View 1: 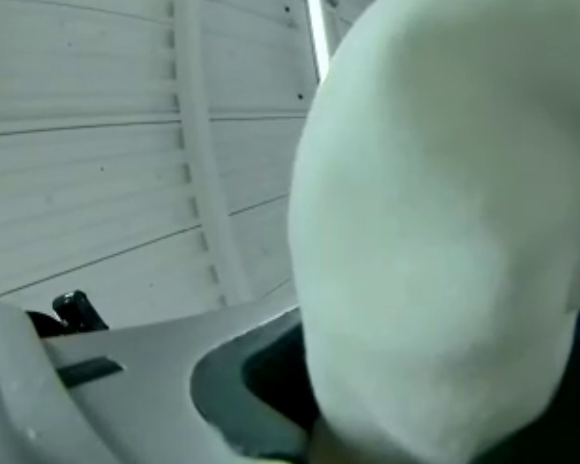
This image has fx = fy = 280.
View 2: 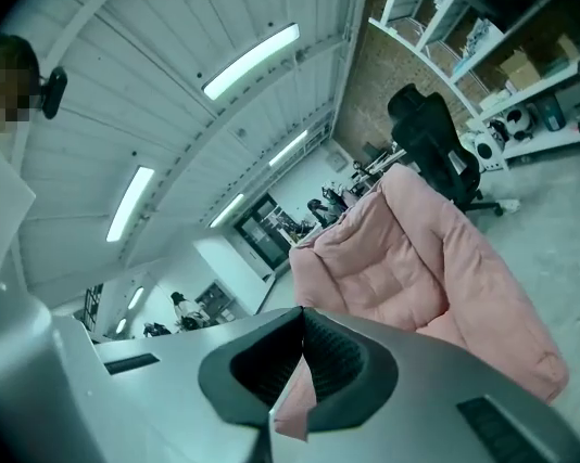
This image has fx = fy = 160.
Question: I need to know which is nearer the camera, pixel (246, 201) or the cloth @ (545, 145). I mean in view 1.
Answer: the cloth @ (545, 145)

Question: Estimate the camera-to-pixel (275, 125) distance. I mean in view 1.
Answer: 8.6 ft

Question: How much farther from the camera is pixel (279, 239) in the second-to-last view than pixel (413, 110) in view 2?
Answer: 6.6 ft

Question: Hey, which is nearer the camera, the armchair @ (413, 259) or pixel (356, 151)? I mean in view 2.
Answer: the armchair @ (413, 259)

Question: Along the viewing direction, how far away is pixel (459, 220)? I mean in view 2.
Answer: 0.9 ft

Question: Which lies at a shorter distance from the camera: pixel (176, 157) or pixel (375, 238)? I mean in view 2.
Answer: pixel (375, 238)

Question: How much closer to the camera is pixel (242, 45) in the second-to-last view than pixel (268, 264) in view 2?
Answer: 8.5 ft

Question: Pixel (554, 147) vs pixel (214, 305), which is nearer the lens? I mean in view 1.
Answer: pixel (554, 147)

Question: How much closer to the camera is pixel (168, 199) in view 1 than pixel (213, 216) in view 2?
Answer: 7.6 ft

